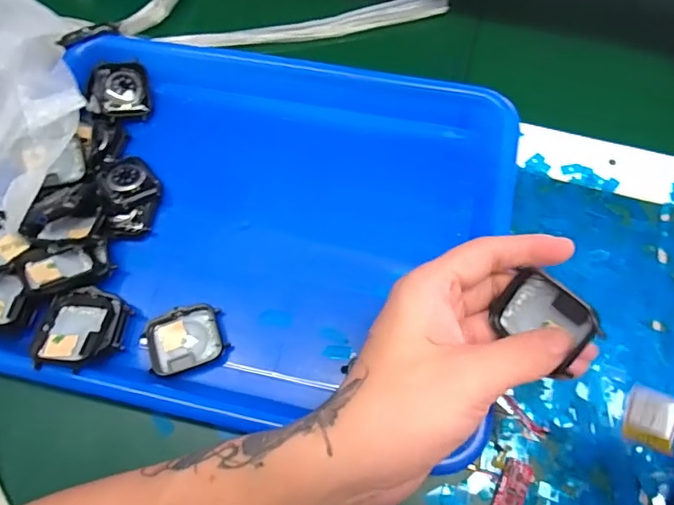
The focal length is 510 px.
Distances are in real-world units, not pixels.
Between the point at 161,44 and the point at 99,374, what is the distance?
246 millimetres

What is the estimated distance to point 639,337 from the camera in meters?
0.313

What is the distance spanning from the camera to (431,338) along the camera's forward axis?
0.213 meters

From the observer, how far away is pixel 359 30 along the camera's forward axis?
41.3 centimetres

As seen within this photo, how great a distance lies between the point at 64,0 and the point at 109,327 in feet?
2.948

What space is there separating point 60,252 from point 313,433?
219 millimetres

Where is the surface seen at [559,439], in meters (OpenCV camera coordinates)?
(0.127, 0.107, 0.292)

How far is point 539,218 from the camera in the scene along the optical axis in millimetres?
342

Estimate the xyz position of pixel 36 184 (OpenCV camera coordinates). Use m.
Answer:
(-0.185, -0.041, 0.306)

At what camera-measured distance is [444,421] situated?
19.6 centimetres

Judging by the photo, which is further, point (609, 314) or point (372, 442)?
point (609, 314)

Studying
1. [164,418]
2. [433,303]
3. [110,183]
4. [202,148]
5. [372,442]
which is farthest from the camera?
[202,148]

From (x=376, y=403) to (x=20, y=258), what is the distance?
247 millimetres

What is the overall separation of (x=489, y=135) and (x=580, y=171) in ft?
0.232

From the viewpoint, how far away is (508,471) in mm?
280

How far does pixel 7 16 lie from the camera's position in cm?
33.1

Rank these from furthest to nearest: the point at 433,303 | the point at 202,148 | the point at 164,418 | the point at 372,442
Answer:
the point at 202,148
the point at 164,418
the point at 433,303
the point at 372,442

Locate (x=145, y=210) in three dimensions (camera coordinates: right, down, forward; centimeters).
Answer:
(-12.9, -2.8, 33.7)

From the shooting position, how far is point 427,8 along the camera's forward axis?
16.45 inches

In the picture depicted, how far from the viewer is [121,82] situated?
1.197 ft

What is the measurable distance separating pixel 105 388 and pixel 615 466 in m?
0.294

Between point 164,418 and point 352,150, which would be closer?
point 164,418

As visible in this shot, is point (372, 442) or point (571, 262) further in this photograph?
point (571, 262)
